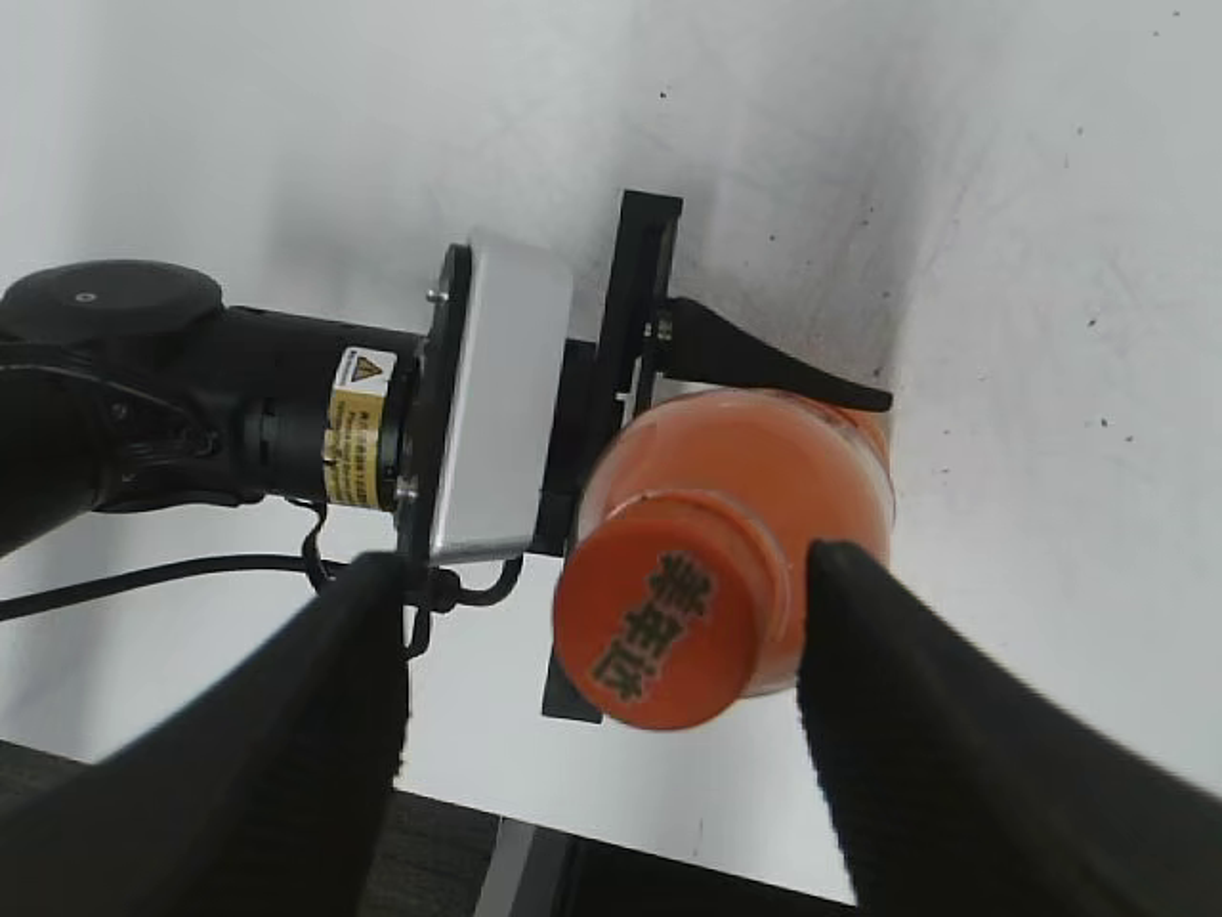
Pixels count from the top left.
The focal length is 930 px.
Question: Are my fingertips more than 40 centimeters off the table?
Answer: No

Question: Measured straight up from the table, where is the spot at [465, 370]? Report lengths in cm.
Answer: 17.1

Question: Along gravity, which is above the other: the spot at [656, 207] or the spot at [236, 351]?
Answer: spot at [236, 351]

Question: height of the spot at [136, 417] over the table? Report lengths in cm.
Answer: 13.6

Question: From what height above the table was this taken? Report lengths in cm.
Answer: 35.8

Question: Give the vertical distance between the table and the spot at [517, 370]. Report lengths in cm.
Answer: 16.4

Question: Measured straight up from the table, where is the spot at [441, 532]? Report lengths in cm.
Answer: 17.4

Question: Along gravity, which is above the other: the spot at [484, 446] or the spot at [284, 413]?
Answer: spot at [484, 446]

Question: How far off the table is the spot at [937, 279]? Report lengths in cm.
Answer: 0.0

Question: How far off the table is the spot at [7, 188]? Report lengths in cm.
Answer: 0.0

